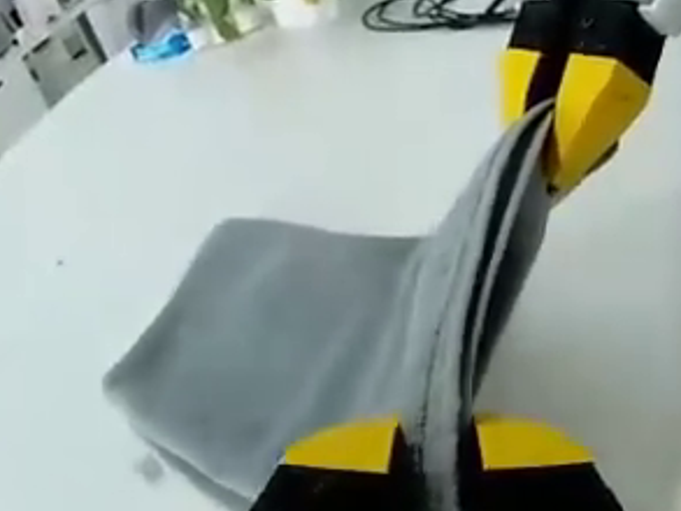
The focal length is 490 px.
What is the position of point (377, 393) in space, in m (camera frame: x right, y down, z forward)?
(0.018, 0.077, 0.270)

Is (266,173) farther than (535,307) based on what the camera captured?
Yes

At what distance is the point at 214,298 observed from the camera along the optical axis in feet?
1.186

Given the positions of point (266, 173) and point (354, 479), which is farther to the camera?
point (266, 173)

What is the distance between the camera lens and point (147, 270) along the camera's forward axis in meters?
0.434

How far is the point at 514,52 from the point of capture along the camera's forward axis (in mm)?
172

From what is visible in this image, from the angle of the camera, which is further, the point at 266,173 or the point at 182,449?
the point at 266,173

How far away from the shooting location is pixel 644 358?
23.4 centimetres

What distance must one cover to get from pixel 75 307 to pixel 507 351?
1.299 ft

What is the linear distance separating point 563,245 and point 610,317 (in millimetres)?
65

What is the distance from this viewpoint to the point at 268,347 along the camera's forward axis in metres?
0.316

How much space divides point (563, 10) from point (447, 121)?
0.287 metres

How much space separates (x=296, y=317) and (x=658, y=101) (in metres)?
0.370

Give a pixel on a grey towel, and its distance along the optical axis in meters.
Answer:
[310,326], 0.316 meters

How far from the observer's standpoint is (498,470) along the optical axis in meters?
0.081

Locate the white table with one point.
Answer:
[31, 326]

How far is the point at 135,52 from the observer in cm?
90.4

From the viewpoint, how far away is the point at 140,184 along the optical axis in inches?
21.56

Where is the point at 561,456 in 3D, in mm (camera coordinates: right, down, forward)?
(40, 40, 82)
